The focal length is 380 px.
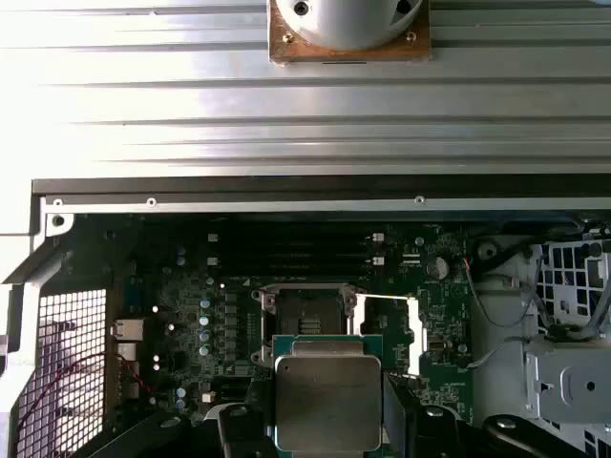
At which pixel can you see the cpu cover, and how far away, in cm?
(413,334), 28.6 cm

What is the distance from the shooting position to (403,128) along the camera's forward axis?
0.36 metres

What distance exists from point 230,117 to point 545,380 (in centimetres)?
33.7

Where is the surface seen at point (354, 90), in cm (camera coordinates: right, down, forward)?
(4.8, -14.0, 36.9)

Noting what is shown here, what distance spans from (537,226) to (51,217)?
0.38m

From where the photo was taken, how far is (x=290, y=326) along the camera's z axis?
33.2 cm

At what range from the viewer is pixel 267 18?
0.37 metres

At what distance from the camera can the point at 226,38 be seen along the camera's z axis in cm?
37.6

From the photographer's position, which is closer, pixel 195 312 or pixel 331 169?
pixel 195 312

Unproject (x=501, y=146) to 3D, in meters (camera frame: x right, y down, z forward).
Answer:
(0.189, -0.084, 0.361)

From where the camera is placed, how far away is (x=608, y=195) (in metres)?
0.19

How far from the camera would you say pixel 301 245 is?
0.34 metres

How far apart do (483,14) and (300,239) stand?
0.951 feet

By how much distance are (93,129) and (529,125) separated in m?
0.43

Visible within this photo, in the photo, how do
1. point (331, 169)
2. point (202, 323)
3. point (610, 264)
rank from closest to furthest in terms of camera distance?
point (610, 264) < point (202, 323) < point (331, 169)

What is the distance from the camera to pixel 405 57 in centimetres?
36.7

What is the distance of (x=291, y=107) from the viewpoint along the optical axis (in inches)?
14.52

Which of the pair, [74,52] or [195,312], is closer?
[195,312]

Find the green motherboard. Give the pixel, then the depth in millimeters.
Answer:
(191, 315), 336 millimeters
